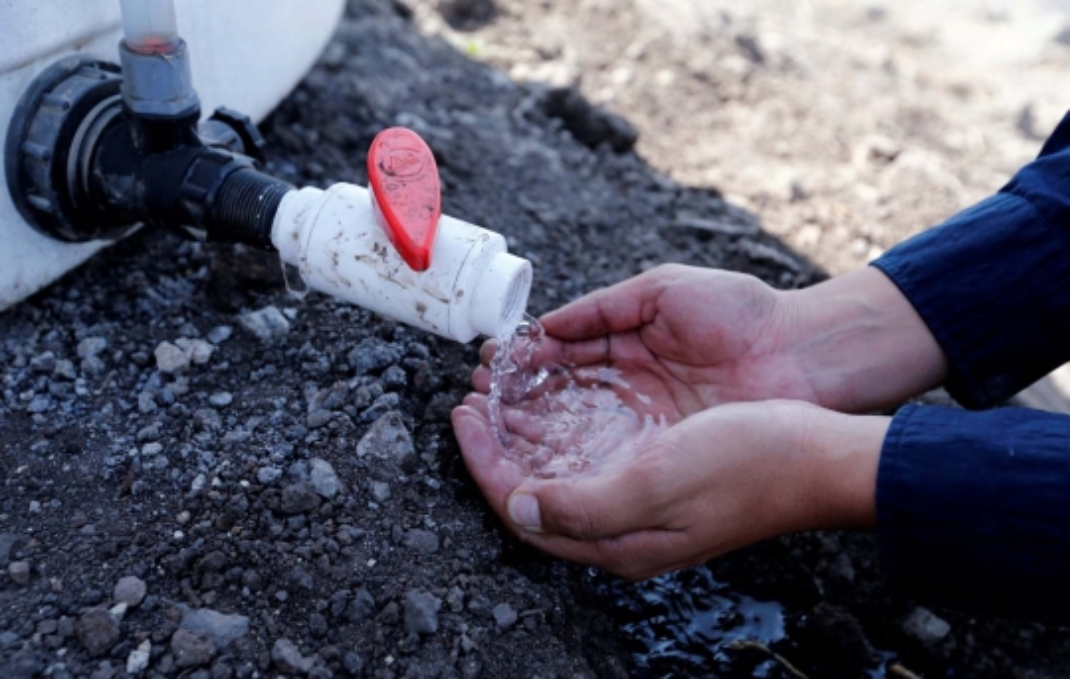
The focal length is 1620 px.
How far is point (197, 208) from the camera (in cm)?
73.0
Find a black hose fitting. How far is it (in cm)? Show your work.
Location: (135, 165)
Endpoints: (10, 135), (282, 198)
Span in the image = sqrt((282 - 10)^2 + (198 - 135)^2) = 279 px
True span ≈ 12.6 cm
Depth = focal length * true span / span in the image = 1620 * 12.6 / 279 = 73.2 cm
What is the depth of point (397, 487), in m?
0.722
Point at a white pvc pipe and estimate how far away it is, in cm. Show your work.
Location: (385, 276)
Endpoints: (276, 222), (526, 307)
Span in the image = sqrt((526 - 276)^2 + (307 - 222)^2) = 264 px
True span ≈ 11.2 cm
Depth = focal length * true span / span in the image = 1620 * 11.2 / 264 = 68.7 cm
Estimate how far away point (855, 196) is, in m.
1.087
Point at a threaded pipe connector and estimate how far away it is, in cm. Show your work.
Location: (246, 208)
Endpoints: (218, 242), (272, 177)
Span in the image = sqrt((272 - 218)^2 + (242 - 177)^2) = 85 px
True span ≈ 3.7 cm
Depth = focal length * true span / span in the image = 1620 * 3.7 / 85 = 70.5 cm
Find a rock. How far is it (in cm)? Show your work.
Location: (214, 624)
Endpoints: (183, 618), (248, 630)
Span in the image = sqrt((248 - 183)^2 + (630 - 618)^2) = 66 px
True span ≈ 2.7 cm
Depth = focal length * true span / span in the image = 1620 * 2.7 / 66 = 66.3 cm
